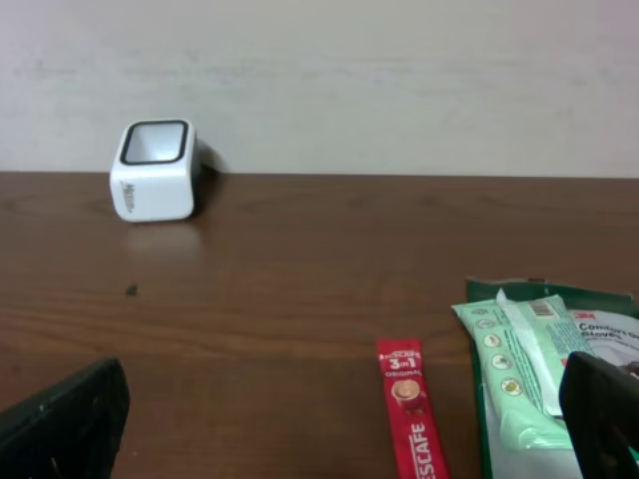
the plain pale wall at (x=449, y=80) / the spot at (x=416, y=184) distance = 13.6 centimetres
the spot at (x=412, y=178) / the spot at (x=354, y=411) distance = 38.1 centimetres
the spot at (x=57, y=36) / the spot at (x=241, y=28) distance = 23.3 centimetres
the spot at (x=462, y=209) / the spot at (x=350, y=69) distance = 22.1 centimetres
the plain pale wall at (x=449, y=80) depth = 53.1 centimetres
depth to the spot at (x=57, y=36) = 54.4 centimetres
